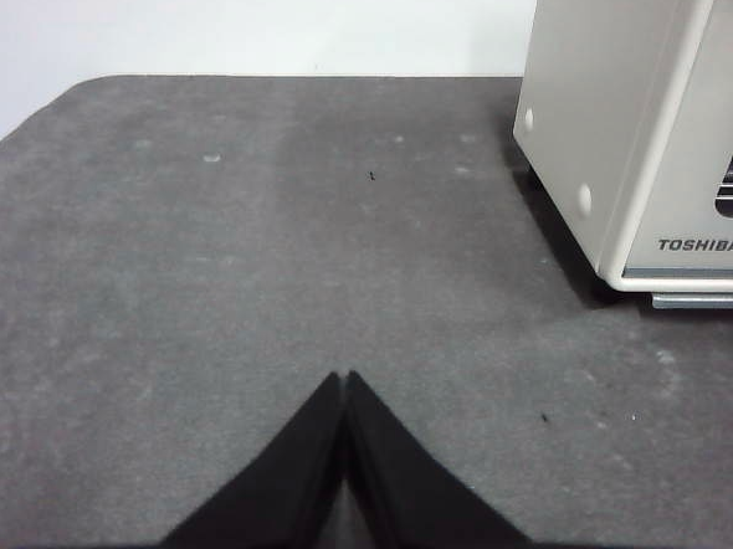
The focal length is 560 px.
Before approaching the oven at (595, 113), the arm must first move 13.6 centimeters right and 3.3 centimeters up.
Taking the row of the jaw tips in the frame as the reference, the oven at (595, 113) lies above it.
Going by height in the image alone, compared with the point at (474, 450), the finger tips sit higher.
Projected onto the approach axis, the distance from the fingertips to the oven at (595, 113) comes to 21.1 centimeters.
